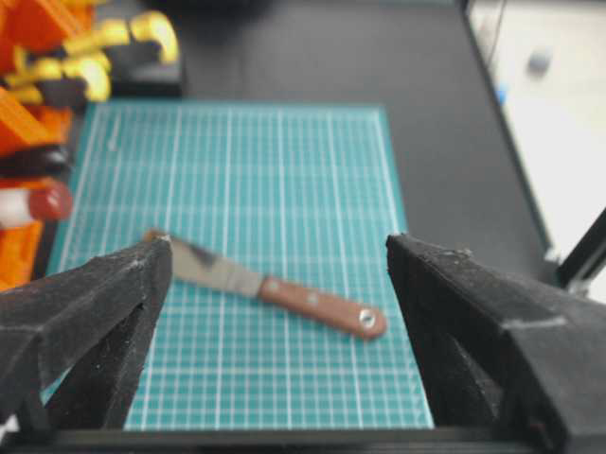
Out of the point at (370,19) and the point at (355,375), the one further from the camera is the point at (370,19).
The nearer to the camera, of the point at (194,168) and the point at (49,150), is the point at (49,150).
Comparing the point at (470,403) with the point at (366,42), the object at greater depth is the point at (366,42).
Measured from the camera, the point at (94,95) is 13.6 inches away.
